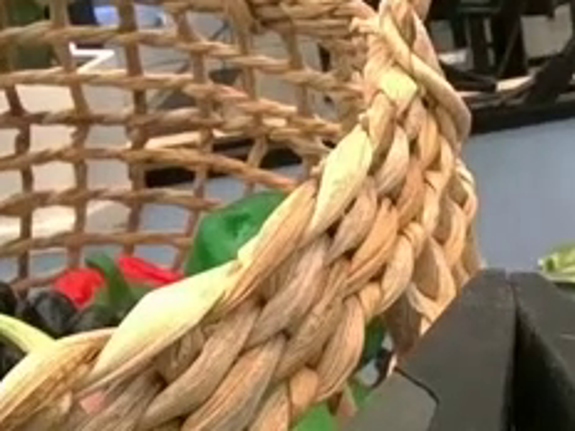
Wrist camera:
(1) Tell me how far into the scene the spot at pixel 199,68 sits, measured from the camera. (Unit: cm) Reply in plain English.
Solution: The camera sees the spot at pixel 199,68 at a depth of 32.1 centimetres.
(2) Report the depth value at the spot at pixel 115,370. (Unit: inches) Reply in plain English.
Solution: The spot at pixel 115,370 lies at roughly 4.2 inches from the camera.
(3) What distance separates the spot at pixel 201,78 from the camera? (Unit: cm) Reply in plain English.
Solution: Seen from the camera, the spot at pixel 201,78 lies at a depth of 32.3 centimetres.
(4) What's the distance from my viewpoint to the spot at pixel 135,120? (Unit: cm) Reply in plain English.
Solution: From where the picture was taken, the spot at pixel 135,120 is about 35.1 centimetres away.
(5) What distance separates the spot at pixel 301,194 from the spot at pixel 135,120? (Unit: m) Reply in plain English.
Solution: The vector from the spot at pixel 301,194 to the spot at pixel 135,120 has a length of 0.232 metres.
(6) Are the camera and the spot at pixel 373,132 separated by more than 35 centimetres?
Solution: no
